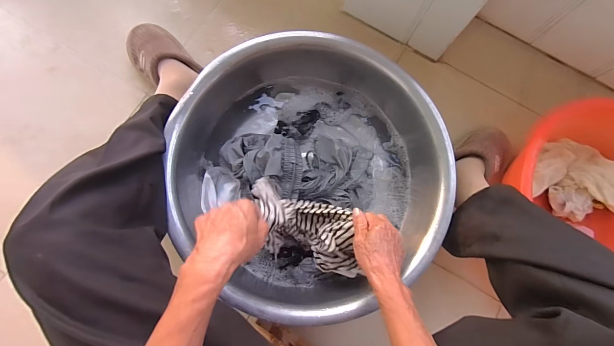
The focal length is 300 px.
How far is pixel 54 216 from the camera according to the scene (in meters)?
0.373

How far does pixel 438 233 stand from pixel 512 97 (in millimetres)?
532

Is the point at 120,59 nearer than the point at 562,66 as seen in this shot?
Yes

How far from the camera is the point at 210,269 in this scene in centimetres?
34.4

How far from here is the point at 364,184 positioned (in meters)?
0.694

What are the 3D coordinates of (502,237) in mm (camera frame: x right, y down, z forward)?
(323, 107, 501)

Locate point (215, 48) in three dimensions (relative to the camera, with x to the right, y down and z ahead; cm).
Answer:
(-24.7, -33.6, 81.9)

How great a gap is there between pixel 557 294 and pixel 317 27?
2.565ft

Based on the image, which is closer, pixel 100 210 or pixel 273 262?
pixel 100 210

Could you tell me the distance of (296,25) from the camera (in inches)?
33.44

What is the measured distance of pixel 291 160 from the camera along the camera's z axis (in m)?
0.668

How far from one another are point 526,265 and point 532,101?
1.959 ft

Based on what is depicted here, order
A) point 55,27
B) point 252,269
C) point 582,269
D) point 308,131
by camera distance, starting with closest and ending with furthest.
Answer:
point 582,269
point 252,269
point 308,131
point 55,27

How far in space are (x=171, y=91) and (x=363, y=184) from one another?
46.4 centimetres

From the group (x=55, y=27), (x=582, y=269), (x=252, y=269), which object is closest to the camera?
(x=582, y=269)

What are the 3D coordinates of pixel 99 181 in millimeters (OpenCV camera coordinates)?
(-291, 11, 424)

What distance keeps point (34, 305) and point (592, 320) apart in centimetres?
63.9

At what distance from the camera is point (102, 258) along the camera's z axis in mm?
381

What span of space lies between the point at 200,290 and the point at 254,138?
1.363 ft

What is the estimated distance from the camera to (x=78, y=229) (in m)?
0.380

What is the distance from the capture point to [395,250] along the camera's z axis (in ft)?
1.583

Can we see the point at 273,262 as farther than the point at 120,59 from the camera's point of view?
No

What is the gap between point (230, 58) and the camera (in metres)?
0.607
